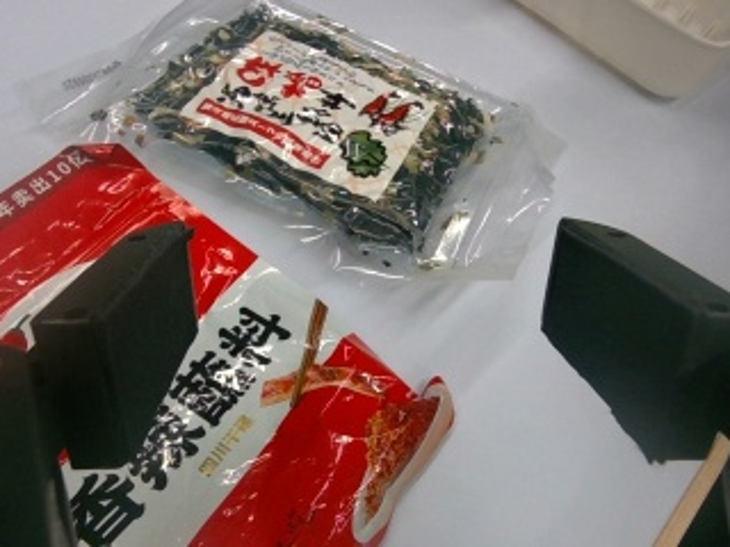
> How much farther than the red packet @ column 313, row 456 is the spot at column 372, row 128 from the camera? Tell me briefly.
105 millimetres more distance.
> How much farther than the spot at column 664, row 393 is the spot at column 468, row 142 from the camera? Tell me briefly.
219 millimetres more distance.
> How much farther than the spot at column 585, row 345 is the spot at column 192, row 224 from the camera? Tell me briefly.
139 millimetres more distance.
